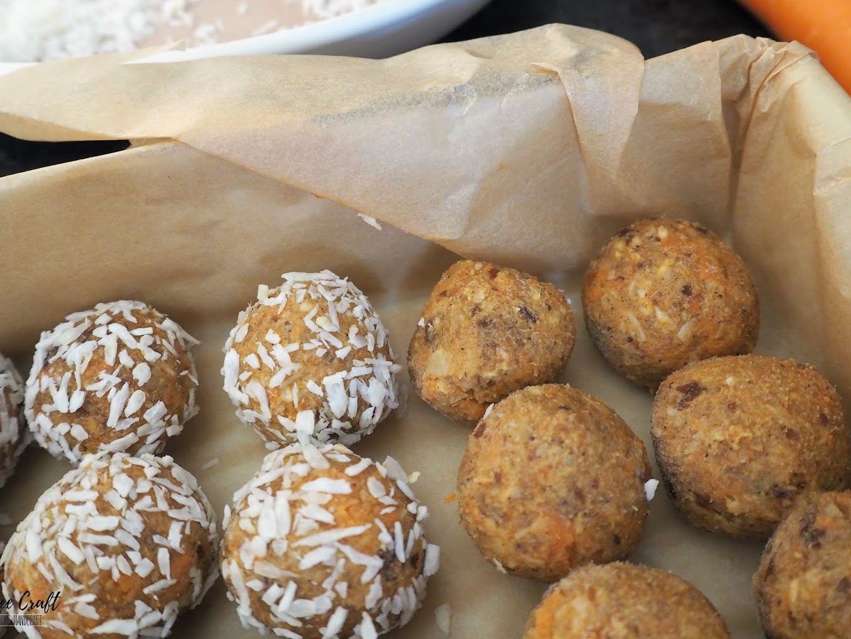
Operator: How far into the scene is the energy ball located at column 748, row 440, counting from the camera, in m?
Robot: The energy ball located at column 748, row 440 sits 0.205 meters from the camera.
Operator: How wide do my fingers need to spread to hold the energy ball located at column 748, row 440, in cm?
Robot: The physical width of the energy ball located at column 748, row 440 comes out to 3.1 centimeters.
